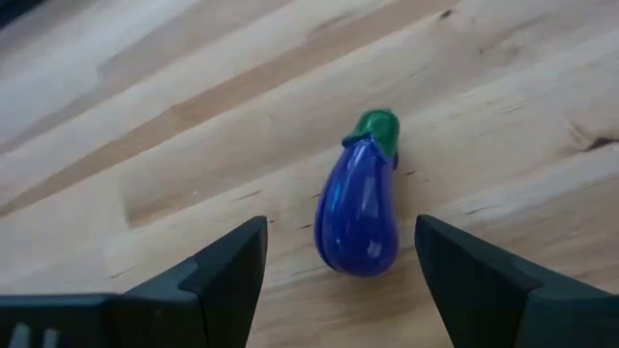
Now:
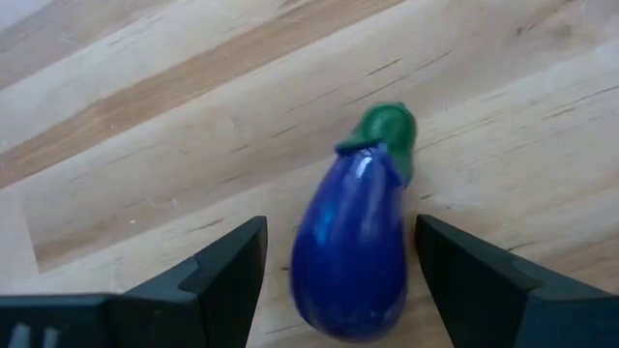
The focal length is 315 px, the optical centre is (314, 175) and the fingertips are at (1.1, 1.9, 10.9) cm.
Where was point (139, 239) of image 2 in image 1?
[201, 205]
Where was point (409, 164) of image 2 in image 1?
[395, 153]
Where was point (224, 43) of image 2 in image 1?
[264, 63]
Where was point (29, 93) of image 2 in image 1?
[126, 101]
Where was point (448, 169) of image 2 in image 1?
[427, 152]
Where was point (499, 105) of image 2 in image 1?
[465, 106]
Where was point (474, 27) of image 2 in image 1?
[448, 48]
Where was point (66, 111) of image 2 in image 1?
[151, 114]
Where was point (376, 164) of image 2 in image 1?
[370, 154]
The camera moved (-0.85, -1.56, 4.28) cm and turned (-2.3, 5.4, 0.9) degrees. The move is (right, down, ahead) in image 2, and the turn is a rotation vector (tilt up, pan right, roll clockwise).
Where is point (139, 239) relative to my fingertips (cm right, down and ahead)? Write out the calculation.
In image 1: (201, 205)
Lens distortion: small
Without the rotation = (201, 205) rotated by (2.3, -5.4, -0.9) degrees = (167, 195)
Parallax in y = 195 - 239 = -44 px
Pixels from centre = 195 - 175 = 20 px
Depth = (focal length × move down - pixels from centre × move ahead) / parallax = (315 × (-1.56) - 20 × 4.28) / (-44) = (-491.4 - 85.6) / (-44) = -577 / (-44) = 13.1 cm
Right of the camera = (x - centre x) × depth / focal length = (139 - 314) × 13.1 / 315 = -7.3 cm
Down from the camera = (y - centre y) × depth / focal length = (239 - 175) × 13.1 / 315 = 2.7 cm
From the fingertips = (right, down, depth) - fingertips = (-7.3, 2.7, 13.1) - (1.1, 1.9, 10.9) = (-8.4, 0.8, 2.2) cm
Would closing now pinch that exact spot? no
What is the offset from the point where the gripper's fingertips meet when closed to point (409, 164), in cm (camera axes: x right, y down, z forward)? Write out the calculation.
In image 1: (395, 153)
Lens distortion: small
Without the rotation = (395, 153) rotated by (2.3, -5.4, -0.9) degrees = (364, 140)
Parallax in x = 364 - 409 = -45 px
Pixels from centre = 364 - 314 = 50 px
Depth = (focal length × move right - pixels from centre × move ahead) / parallax = (315 × (-0.85) - 50 × 4.28) / (-45) = (-267.75 - 214) / (-45) = -481.75 / (-45) = 10.7 cm
Right of the camera = (x - centre x) × depth / focal length = (409 - 314) × 10.7 / 315 = 3.2 cm
Down from the camera = (y - centre y) × depth / focal length = (164 - 175) × 10.7 / 315 = -0.4 cm
From the fingertips = (right, down, depth) - fingertips = (3.2, -0.4, 10.7) - (1.1, 1.9, 10.9) = (2.1, -2.3, -0.2) cm
Would closing now pinch that exact spot? no
